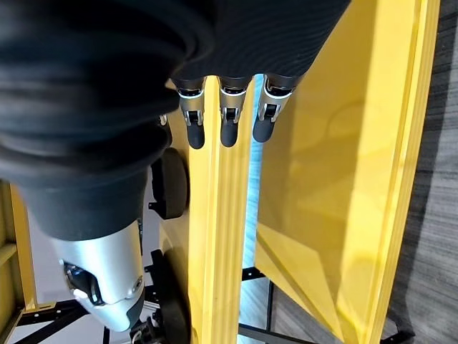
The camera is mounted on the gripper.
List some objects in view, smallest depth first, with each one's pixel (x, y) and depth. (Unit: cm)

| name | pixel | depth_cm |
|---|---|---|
| black plastic part | [134, 314] | 9.5 |
| black plastic part | [262, 130] | 15.0 |
| black plastic part | [229, 130] | 15.7 |
| yellow shelf panel | [204, 245] | 29.3 |
| yellow shelf panel | [338, 166] | 48.2 |
| black plastic part | [61, 309] | 62.0 |
| black metal frame | [64, 313] | 62.3 |
| black plastic part | [248, 273] | 85.4 |

